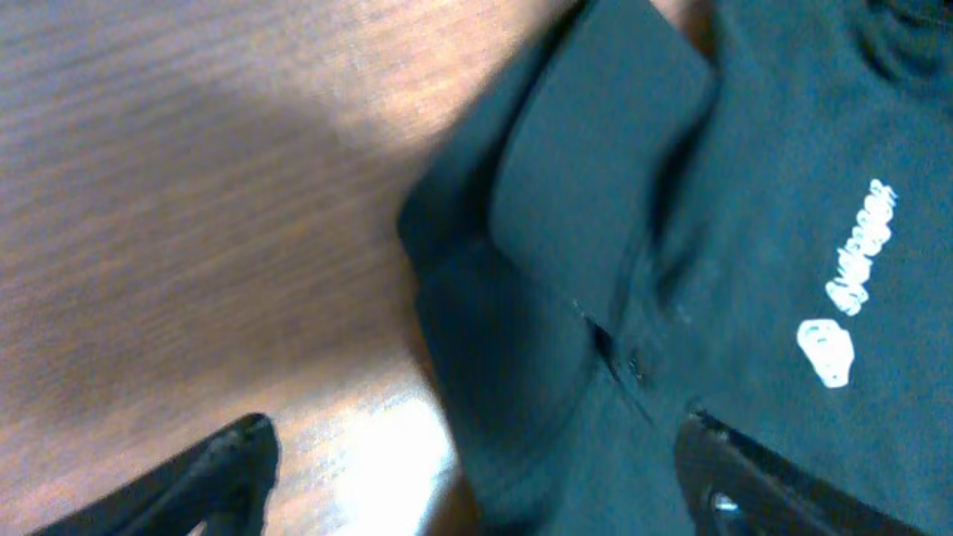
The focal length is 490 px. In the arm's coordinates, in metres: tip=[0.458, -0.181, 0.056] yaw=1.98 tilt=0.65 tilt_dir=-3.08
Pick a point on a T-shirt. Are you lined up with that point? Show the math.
T-shirt: pixel (676, 221)
Where the gripper would land if lowered straight down: (428, 403)
Gap right in the picture ≈ 0.084 m
Gap up in the picture ≈ 0.061 m
Picture right, in the arm's axes = (cos(yaw), sin(yaw)) = (cos(1.98), sin(1.98)) = (-0.398, 0.917)
Picture up, in the arm's axes = (-sin(yaw), cos(yaw)) = (-0.917, -0.398)
Move = gap right × picture right + gap up × picture up = 0.084 × (-0.398, 0.917) + 0.061 × (-0.917, -0.398) = (-0.089, 0.053) m
Target = tip + move = (0.458, -0.181) + (-0.089, 0.053) = (0.369, -0.128) m
Length of the move = √((-0.089)² + 0.053²) = 0.104 m
Lined up (within 0.02 m)? 0.104 ≥ 0.02, so no
